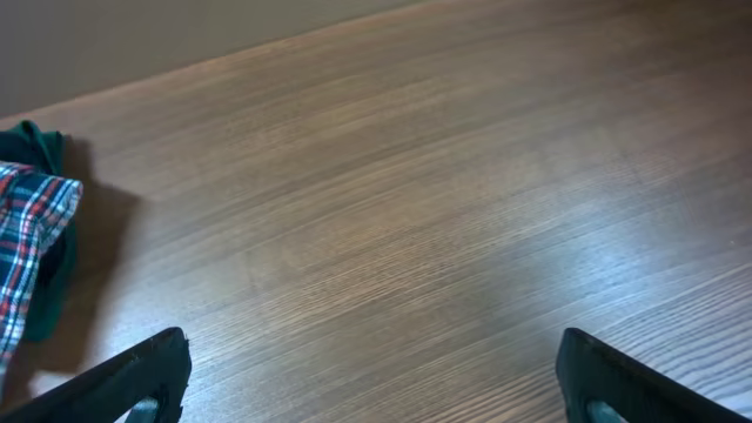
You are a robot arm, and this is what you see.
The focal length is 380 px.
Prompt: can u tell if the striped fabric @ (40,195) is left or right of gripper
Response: Confirmed: left.

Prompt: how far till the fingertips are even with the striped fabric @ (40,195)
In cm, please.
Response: About 25 cm, forward only.

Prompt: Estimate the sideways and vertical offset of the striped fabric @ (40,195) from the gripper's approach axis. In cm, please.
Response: It's 32 cm left and 7 cm down.

